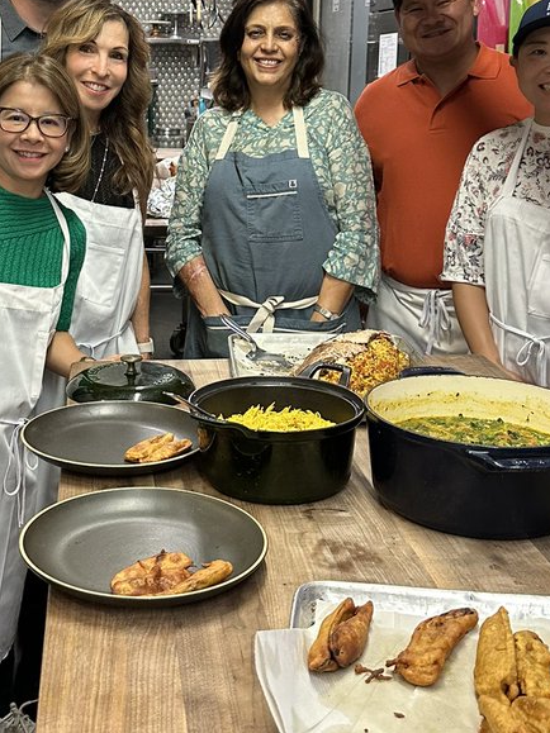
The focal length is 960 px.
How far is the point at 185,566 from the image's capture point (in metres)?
1.33

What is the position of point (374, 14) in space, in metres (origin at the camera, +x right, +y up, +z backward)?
(0.70, 2.47, -6.56)

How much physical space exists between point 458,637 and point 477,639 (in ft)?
0.15

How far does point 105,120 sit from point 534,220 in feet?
3.87

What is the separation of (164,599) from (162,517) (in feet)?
0.85

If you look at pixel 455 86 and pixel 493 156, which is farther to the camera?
pixel 455 86

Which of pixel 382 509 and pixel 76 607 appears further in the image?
pixel 382 509

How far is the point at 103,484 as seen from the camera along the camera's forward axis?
1650 mm

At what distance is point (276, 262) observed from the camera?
287 centimetres

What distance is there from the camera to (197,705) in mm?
1111

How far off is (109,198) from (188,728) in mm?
1794

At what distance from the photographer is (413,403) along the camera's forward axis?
176cm

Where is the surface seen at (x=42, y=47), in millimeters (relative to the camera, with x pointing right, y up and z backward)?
(-616, 847, -2420)

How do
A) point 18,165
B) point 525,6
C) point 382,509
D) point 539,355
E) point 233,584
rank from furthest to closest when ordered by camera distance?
point 525,6 > point 539,355 > point 18,165 > point 382,509 > point 233,584

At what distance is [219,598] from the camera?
1.33 metres

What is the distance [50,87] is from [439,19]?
1.49 m

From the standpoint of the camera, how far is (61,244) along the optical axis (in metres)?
2.16

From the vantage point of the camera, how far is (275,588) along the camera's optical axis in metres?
1.36

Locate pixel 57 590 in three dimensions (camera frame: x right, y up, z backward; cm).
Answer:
(-29, -30, -131)

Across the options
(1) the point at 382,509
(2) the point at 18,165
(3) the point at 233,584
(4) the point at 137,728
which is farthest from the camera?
(2) the point at 18,165

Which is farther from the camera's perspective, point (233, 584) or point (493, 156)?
point (493, 156)

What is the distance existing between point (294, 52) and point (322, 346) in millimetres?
1146

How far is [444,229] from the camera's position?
3015 millimetres
